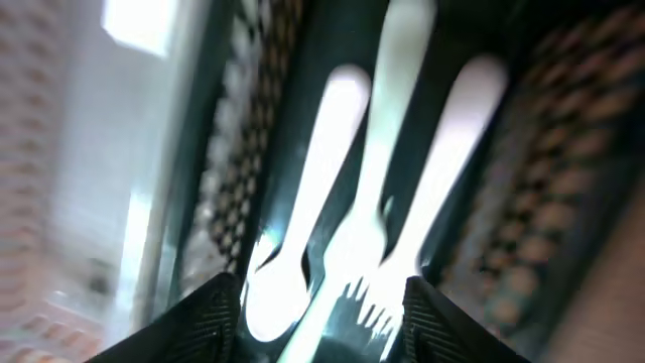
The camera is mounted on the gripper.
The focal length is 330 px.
From the camera's viewpoint, the farther of point (171, 264) and point (439, 224) is point (439, 224).
